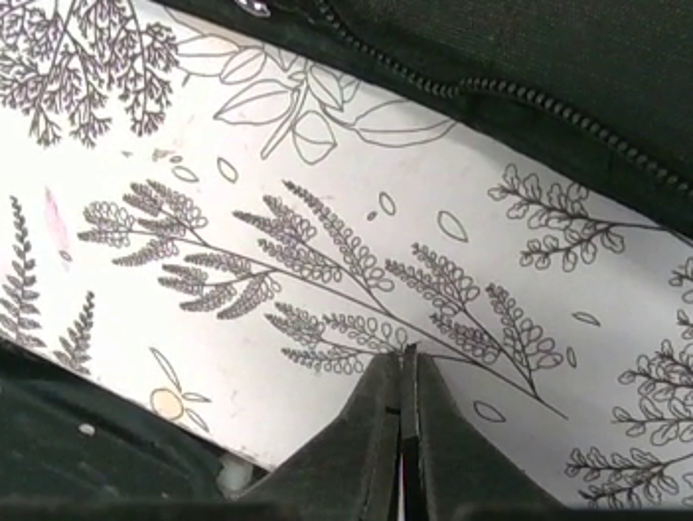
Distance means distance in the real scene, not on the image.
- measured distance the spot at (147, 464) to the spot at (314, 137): 9.5 cm
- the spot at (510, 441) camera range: 14.7 cm
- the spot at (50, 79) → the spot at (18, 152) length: 2.0 cm
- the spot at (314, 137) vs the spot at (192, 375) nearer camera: the spot at (314, 137)
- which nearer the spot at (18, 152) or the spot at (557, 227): the spot at (557, 227)
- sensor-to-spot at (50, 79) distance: 17.0 cm
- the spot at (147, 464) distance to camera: 19.2 cm
